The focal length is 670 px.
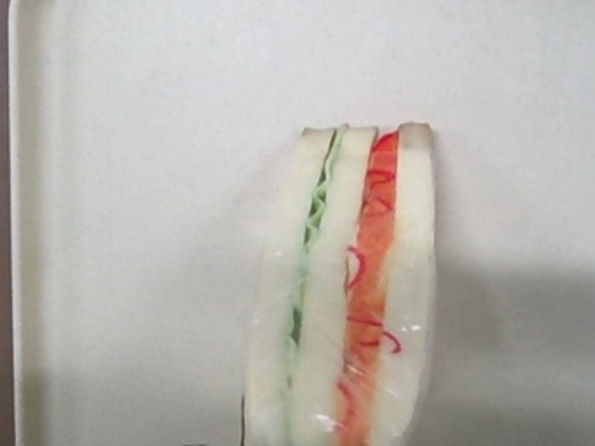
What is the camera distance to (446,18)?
233 mm

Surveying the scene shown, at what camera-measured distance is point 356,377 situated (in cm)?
17.5

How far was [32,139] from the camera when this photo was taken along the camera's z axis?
25.8 centimetres

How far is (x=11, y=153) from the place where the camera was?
0.254 m

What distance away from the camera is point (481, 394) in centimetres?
24.3

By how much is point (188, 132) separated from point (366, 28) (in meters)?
0.074

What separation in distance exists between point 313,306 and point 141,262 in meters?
0.097

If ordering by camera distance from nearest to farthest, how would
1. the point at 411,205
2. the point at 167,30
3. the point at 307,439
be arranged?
the point at 307,439 < the point at 411,205 < the point at 167,30

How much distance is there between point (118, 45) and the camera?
0.251 m

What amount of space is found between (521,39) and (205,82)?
11.2 cm

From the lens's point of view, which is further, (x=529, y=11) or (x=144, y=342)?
(x=144, y=342)

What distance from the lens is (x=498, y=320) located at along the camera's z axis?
24.0cm

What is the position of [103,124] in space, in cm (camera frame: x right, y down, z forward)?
(-7.1, -3.6, 25.6)

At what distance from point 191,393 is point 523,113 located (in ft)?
0.529

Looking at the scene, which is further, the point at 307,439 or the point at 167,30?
the point at 167,30

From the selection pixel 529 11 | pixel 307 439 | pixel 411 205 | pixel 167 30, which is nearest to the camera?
pixel 307 439

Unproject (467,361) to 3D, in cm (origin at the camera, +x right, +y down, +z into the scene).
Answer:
(6.3, 5.1, 24.3)

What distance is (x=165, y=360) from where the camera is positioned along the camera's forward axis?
0.261 m

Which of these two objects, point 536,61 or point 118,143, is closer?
point 536,61

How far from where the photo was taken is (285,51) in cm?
24.2

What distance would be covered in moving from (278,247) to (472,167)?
0.081 meters

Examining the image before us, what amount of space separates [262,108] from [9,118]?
98 millimetres

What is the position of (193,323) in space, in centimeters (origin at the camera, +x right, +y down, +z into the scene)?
(-3.9, 3.9, 25.8)
